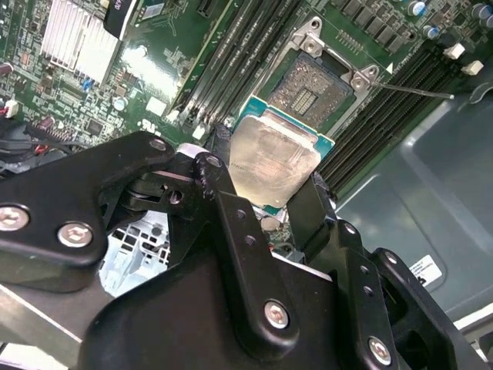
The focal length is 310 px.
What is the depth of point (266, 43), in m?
0.214
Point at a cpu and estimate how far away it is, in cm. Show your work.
Pixel: (274, 163)
Opposite edges: (231, 135), (306, 180)
Apparent size = sqrt((306 - 231)^2 + (180 - 135)^2) = 87 px
Real size: about 4.2 cm
Depth = focal length * real size / apparent size = 310 * 4.2 / 87 = 15.0 cm
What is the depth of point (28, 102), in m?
0.242
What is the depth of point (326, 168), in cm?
27.0
